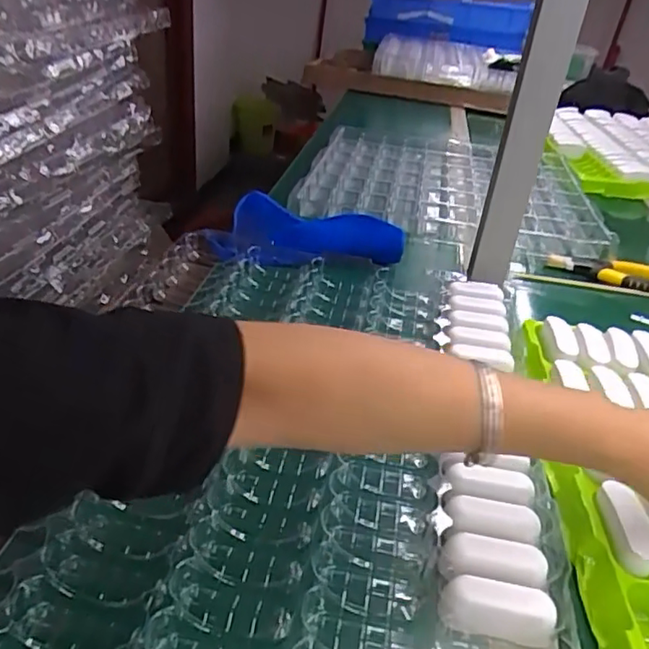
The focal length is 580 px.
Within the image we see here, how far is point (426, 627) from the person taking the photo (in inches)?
13.29

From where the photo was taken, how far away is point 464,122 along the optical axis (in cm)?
162.1

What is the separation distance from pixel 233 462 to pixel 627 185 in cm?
90.5

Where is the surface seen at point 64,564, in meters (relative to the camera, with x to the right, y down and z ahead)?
(-0.157, 0.145, 0.349)

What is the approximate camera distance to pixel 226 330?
11.56 inches

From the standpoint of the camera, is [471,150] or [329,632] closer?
[329,632]

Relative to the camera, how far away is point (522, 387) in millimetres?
324

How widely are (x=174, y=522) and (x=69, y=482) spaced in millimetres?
159

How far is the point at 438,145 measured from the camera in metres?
1.10

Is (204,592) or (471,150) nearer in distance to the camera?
(204,592)

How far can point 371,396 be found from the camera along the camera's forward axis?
0.29 metres

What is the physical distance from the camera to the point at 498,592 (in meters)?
0.34

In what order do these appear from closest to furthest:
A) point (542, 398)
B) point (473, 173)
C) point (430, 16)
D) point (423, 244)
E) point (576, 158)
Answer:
point (542, 398) → point (423, 244) → point (473, 173) → point (576, 158) → point (430, 16)

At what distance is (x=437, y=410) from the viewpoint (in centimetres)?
29.9

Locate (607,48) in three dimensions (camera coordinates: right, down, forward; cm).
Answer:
(97.3, -94.8, 198.8)

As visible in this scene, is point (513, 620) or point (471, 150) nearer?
point (513, 620)

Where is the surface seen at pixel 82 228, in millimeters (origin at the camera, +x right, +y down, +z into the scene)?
(-426, -169, 1020)

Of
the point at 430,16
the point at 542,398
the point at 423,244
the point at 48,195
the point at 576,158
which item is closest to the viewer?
the point at 542,398

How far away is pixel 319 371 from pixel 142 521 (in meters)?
0.18

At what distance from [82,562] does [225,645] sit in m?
0.10

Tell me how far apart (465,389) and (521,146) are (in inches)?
13.52

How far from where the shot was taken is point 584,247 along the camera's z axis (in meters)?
0.77

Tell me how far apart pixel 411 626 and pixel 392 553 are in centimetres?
5.1
